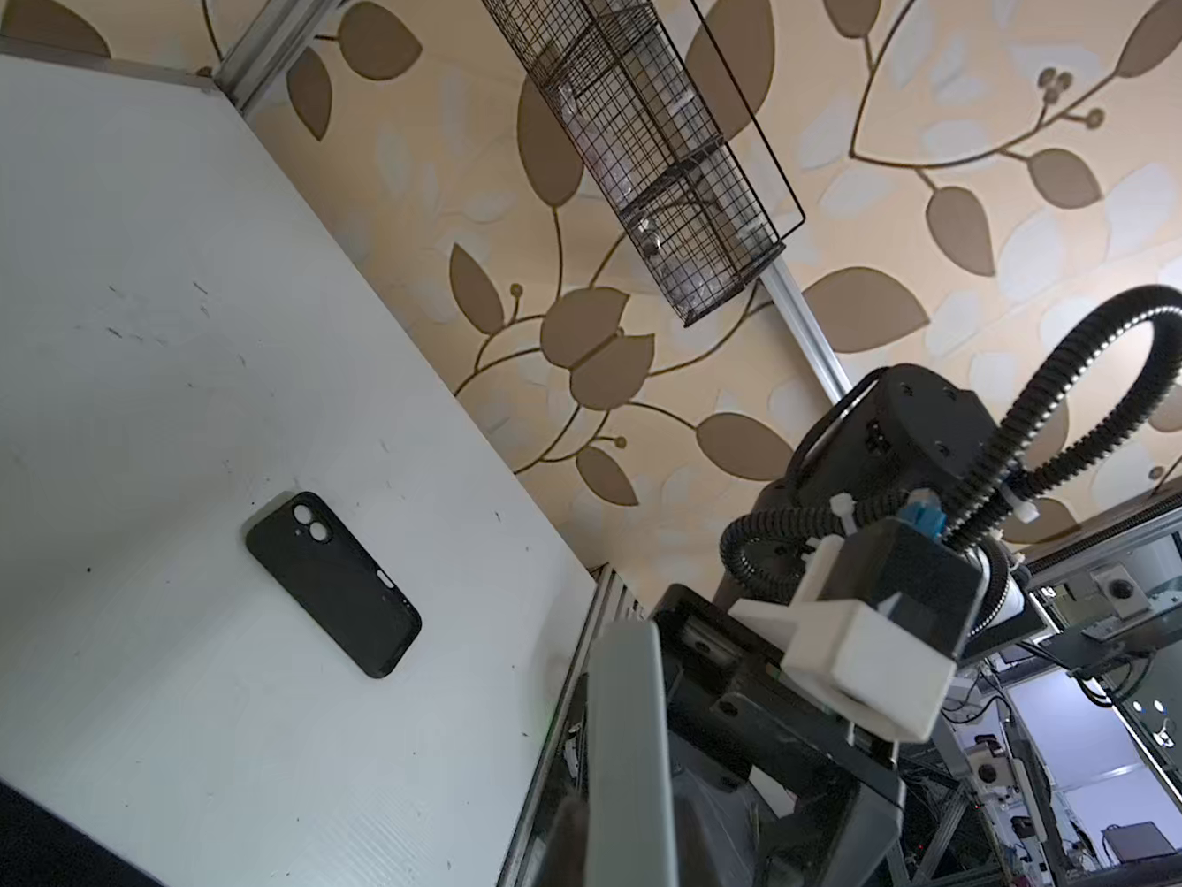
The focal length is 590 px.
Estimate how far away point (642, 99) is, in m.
0.605
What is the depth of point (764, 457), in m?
0.801
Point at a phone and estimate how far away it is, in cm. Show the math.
Pixel: (304, 545)
Opposite edges: (273, 512), (404, 652)
Size in the image = √((404 − 273)² + (652 − 512)²) = 192 px
Actual size ≈ 15.0 cm
Depth = focal length × actual size / size in the image = 590 × 15.0 / 192 = 46.1 cm
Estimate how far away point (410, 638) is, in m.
0.518
